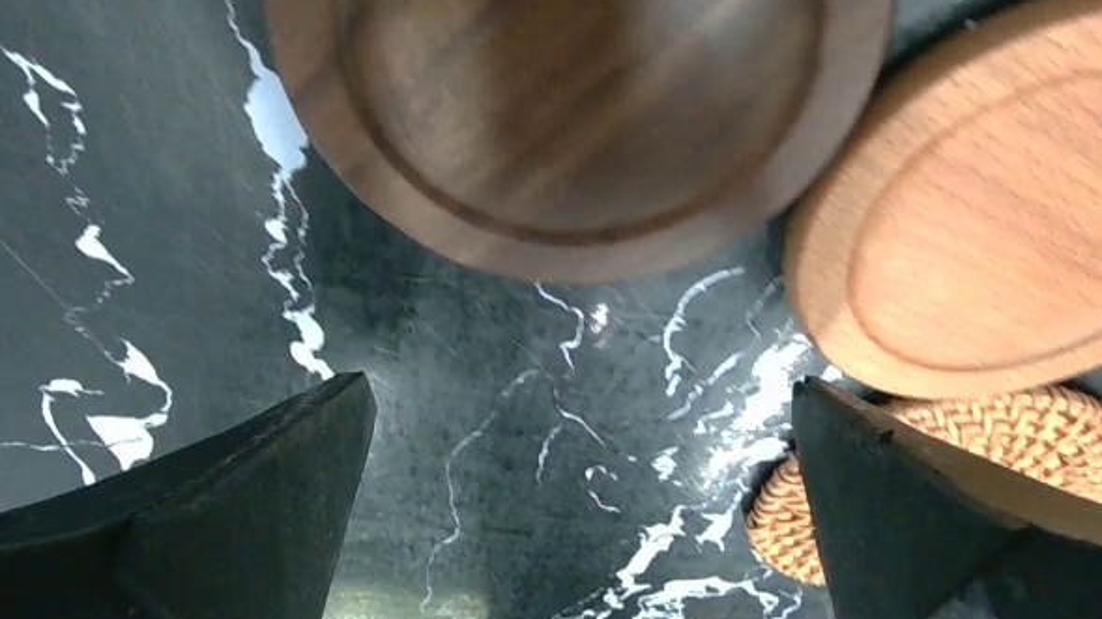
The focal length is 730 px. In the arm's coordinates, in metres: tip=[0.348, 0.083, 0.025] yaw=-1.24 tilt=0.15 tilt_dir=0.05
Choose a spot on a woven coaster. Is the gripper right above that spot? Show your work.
Woven coaster: at (1056, 436)
Spot straight below the gripper: (575, 347)
Offset right in the picture ≈ 0.117 m
Offset up in the picture ≈ -0.029 m
Picture right, in the arm's axes = (cos(yaw), sin(yaw)) = (cos(-1.24), sin(-1.24)) = (0.325, -0.946)
Picture up, in the arm's axes = (-sin(yaw), cos(yaw)) = (0.946, 0.325)
Move = offset right × picture right + offset up × picture up = 0.117 × (0.325, -0.946) + (-0.029) × (0.946, 0.325) = (0.011, -0.120) m
New position = tip + move = (0.348, 0.083) + (0.011, -0.120) = (0.359, -0.037) m
Distance to move = √(0.011² + (-0.120)²) = 0.121 m
Lined up (within 0.02 m)? 0.121 ≥ 0.02, so no
